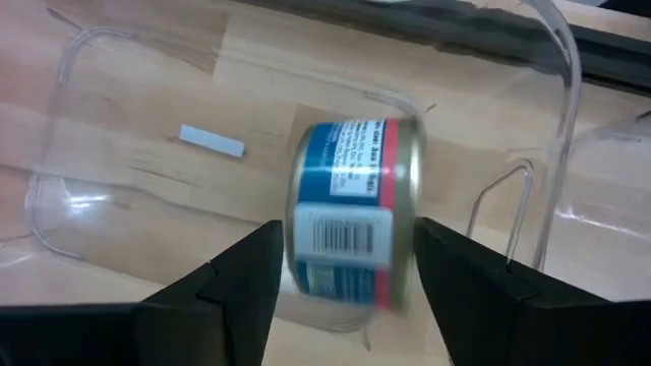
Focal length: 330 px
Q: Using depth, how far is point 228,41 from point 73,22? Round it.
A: About 10 centimetres apart.
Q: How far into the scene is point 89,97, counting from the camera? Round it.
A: 21 centimetres.
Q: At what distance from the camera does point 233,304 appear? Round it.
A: Somewhere near 6 centimetres.
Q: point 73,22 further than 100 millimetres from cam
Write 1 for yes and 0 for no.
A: 1
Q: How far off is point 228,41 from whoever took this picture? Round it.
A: It's roughly 20 centimetres from the lens.
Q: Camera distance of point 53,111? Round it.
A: About 21 centimetres from the camera.
